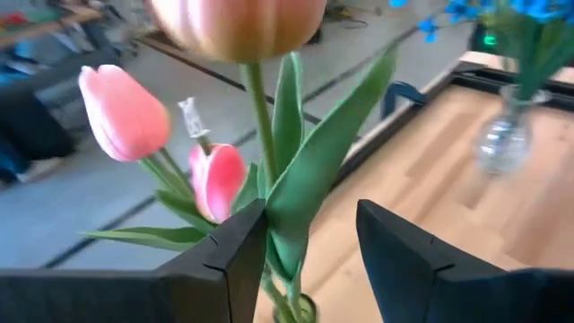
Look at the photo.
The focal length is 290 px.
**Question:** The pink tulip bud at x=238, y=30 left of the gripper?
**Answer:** yep

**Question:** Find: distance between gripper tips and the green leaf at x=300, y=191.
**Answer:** approximately 1.7 cm

